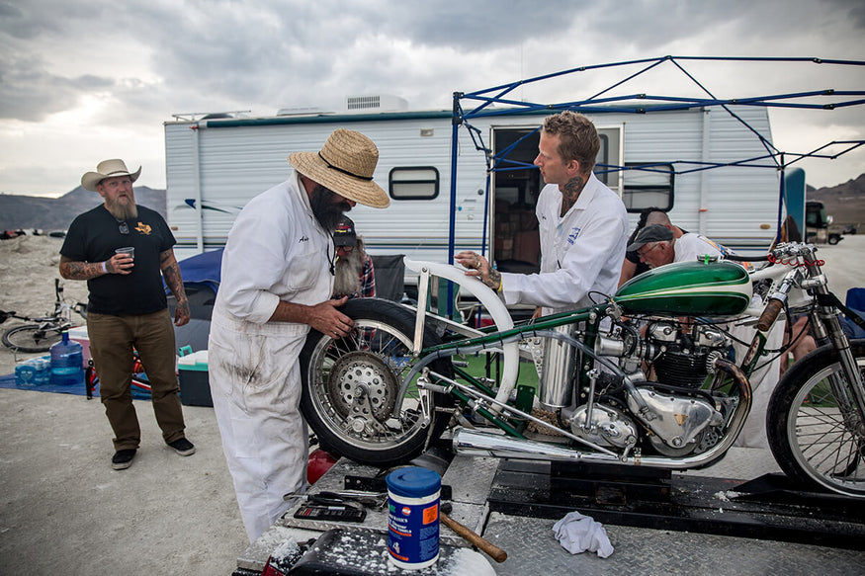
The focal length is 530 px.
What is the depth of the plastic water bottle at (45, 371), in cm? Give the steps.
Opposite edges: (49, 354), (46, 384)
True size ≈ 31.4 cm
Size in the image = √((49 − 46)² + (384 − 354)²) = 30 px
Depth = focal length × true size ÷ size in the image = 530 × 31.4 ÷ 30 = 554.7 cm
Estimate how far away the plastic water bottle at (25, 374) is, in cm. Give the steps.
Opposite edges: (24, 360), (24, 386)
True size ≈ 26.4 cm
Size in the image = 386 − 360 = 26 px
Depth = focal length × true size ÷ size in the image = 530 × 26.4 ÷ 26 = 538.2 cm
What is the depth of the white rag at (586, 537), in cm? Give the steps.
Opposite edges: (553, 535), (608, 535)
True size ≈ 20.3 cm
Size in the image = 608 − 553 = 55 px
Depth = focal length × true size ÷ size in the image = 530 × 20.3 ÷ 55 = 195.6 cm
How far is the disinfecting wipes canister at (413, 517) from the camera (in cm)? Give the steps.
Opposite edges: (413, 466), (413, 569)
True size ≈ 31.4 cm
Size in the image = 569 − 466 = 103 px
Depth = focal length × true size ÷ size in the image = 530 × 31.4 ÷ 103 = 161.6 cm
